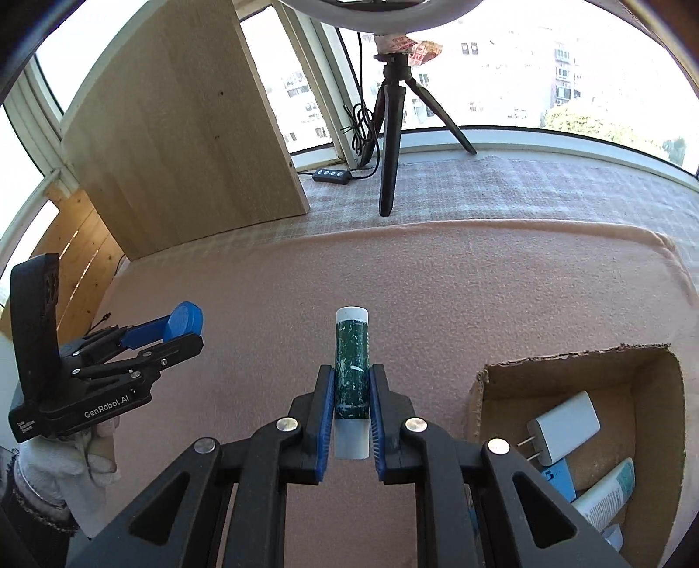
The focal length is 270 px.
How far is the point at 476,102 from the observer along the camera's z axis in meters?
0.308

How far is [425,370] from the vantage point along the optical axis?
20.2 centimetres

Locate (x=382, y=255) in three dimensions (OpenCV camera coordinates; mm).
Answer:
(32, -49, 277)

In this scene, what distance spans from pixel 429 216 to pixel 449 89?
245 millimetres

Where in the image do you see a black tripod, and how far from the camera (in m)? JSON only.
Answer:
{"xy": [391, 131], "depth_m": 0.255}

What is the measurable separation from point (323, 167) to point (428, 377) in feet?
1.246

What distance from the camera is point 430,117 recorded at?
34.7cm

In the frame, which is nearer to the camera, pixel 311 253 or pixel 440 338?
pixel 440 338

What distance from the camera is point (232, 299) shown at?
1.025 ft

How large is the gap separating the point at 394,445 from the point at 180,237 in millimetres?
533

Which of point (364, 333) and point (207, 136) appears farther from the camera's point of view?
point (207, 136)

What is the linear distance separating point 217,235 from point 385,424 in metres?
0.444

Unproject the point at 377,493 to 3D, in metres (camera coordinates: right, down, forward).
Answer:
(0.019, 0.140, 0.161)

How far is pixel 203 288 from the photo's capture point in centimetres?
34.6

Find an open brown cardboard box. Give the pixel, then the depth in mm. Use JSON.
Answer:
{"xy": [568, 356], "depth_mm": 114}

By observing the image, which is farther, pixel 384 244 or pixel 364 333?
pixel 384 244

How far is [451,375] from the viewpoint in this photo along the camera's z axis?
0.194 metres

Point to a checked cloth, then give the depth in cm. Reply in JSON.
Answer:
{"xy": [524, 192], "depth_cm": 27.2}

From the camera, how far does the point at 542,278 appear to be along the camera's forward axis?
20.7 cm

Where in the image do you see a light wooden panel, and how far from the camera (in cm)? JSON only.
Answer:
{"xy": [175, 144], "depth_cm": 28.9}

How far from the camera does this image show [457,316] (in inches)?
8.54
